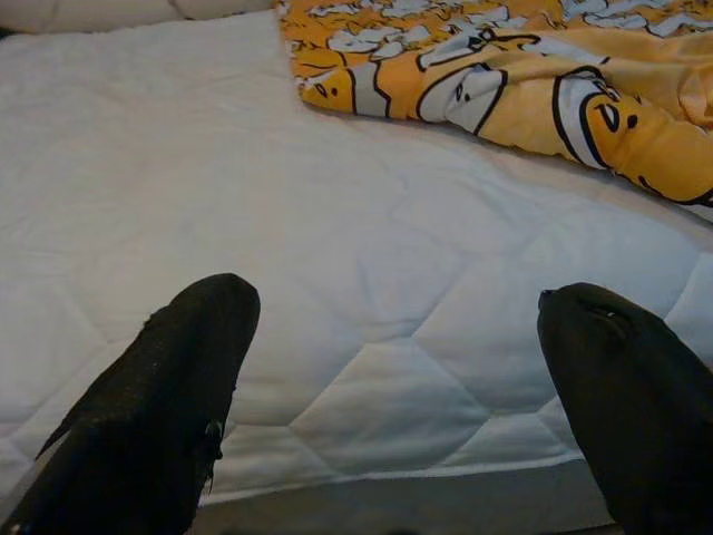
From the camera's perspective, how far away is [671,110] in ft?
1.479

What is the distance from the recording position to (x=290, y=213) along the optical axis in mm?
421

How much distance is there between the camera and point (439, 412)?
13.01 inches

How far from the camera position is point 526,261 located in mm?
360

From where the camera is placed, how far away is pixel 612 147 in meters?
0.392

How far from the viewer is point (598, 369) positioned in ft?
0.255

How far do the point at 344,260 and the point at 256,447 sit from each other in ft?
0.505

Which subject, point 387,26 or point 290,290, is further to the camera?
point 387,26

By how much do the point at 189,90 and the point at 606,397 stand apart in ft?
2.473

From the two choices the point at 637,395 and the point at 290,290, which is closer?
the point at 637,395

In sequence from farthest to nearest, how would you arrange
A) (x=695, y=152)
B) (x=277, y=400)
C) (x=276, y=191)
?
(x=276, y=191) > (x=695, y=152) > (x=277, y=400)

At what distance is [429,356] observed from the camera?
329 mm

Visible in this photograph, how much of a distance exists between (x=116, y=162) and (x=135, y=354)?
0.534 metres

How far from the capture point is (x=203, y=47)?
0.883 metres

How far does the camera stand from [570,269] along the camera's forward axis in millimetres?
353

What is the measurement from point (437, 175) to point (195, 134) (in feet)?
1.036

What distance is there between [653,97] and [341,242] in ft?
1.128

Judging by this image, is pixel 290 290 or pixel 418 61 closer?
pixel 290 290

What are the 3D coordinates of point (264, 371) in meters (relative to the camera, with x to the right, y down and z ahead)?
(-0.067, 0.071, 0.318)

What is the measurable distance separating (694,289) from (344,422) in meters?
0.282

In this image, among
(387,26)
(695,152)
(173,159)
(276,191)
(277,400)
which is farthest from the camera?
(387,26)

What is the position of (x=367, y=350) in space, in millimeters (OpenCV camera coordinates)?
(5, 58, 328)

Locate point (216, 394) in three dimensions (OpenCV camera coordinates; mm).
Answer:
(-25, 22, 79)
